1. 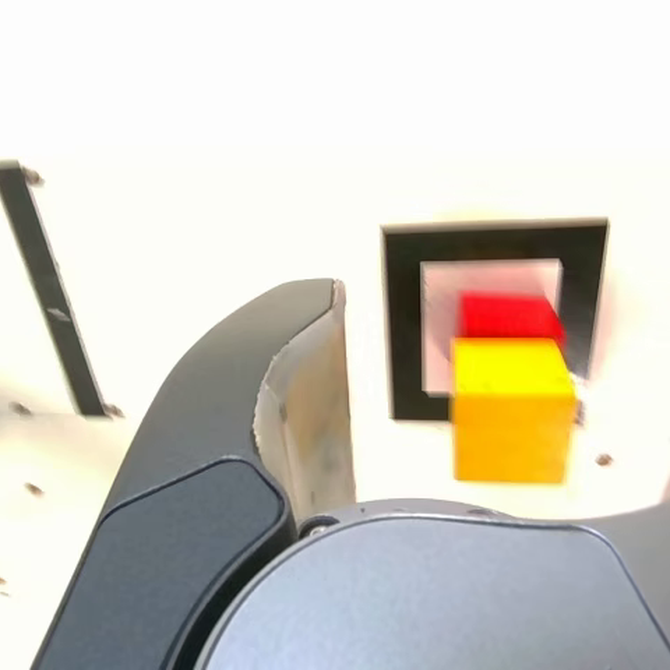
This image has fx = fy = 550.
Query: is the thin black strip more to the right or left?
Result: left
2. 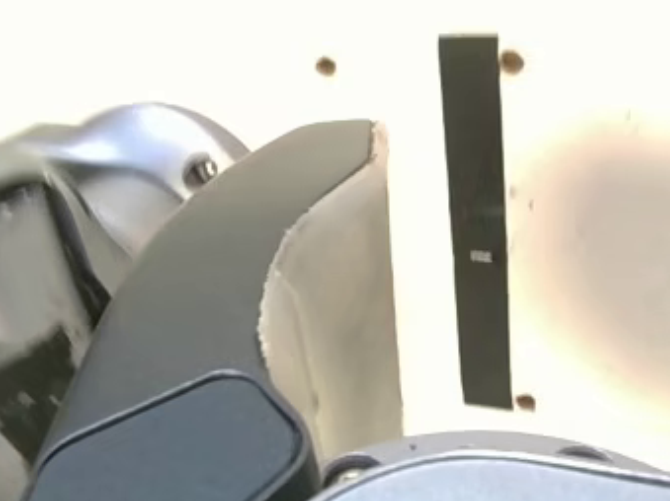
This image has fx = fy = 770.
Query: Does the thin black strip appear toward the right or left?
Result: right
